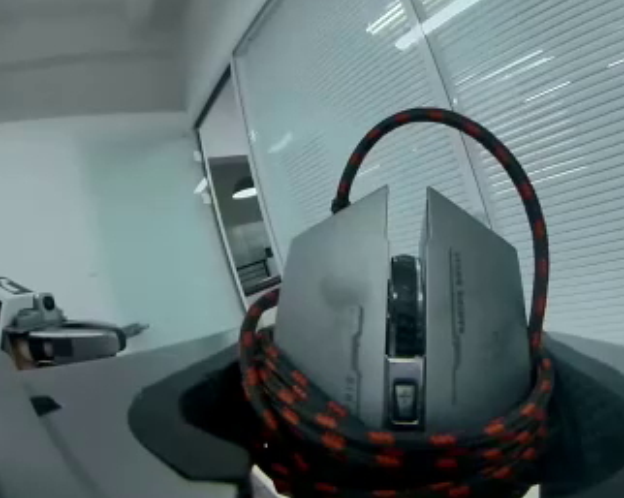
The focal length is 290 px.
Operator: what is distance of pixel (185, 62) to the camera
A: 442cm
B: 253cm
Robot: B: 253cm
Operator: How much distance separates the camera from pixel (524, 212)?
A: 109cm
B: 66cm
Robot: B: 66cm
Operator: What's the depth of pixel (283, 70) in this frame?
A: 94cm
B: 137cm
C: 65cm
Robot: B: 137cm
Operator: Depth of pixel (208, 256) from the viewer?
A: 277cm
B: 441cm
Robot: A: 277cm
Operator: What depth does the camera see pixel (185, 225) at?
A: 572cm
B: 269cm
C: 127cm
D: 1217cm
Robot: B: 269cm
